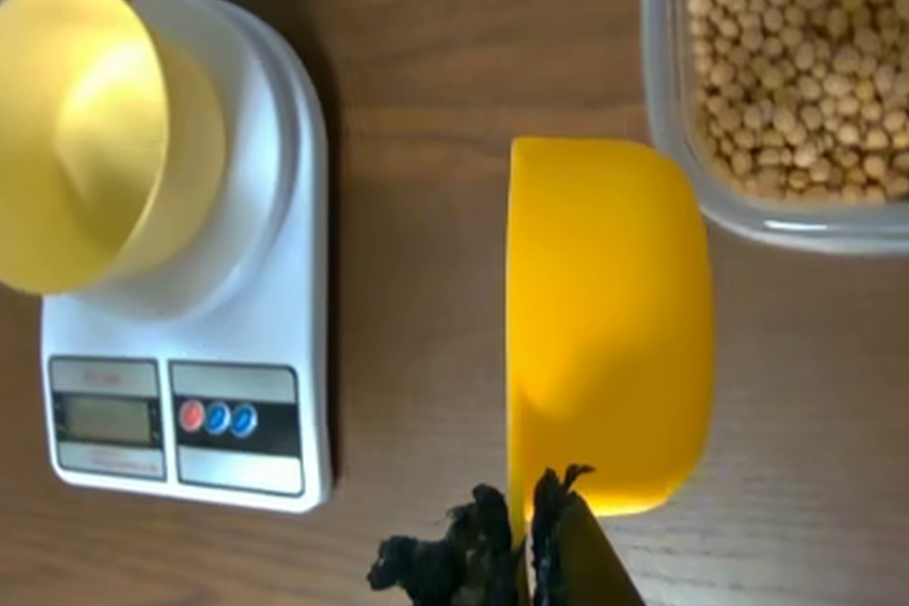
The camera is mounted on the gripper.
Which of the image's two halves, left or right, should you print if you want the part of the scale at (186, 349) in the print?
left

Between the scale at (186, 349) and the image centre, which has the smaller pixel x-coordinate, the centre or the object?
the object

